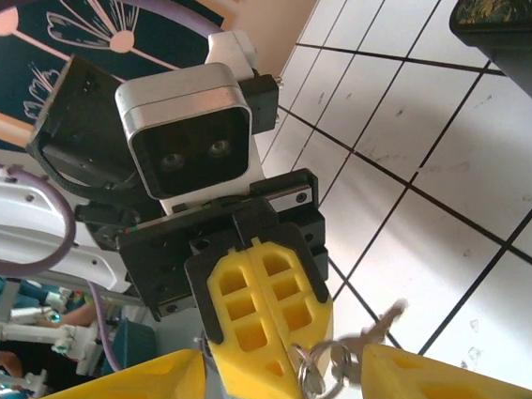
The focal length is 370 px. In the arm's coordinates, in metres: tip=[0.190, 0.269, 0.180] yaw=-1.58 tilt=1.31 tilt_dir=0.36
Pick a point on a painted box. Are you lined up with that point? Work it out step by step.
Painted box: pixel (517, 38)
Going straight down, the gripper lands: right of the image
Error right in the image ~ 0.076 m (measured parallel to the ground, though from here the point appears left of the landing spot)
Error up in the image ~ 0.144 m
Image right, in the arm's axes = (cos(yaw), sin(yaw)) = (cos(-1.58), sin(-1.58)) = (-0.009, -1.000)
Image up, in the arm's axes = (-sin(yaw), cos(yaw)) = (1.000, -0.009)
Move = error right * image right + error up * image up = 0.076 * (-0.009, -1.000) + 0.144 * (1.000, -0.009) = (0.143, -0.077) m
New position = tip + move = (0.190, 0.269) + (0.143, -0.077) = (0.333, 0.192) m
Length of the move = sqrt(0.143**2 + (-0.077)**2) = 0.162 m
Lined up (within 0.02 m)? 0.162 >= 0.02, so no
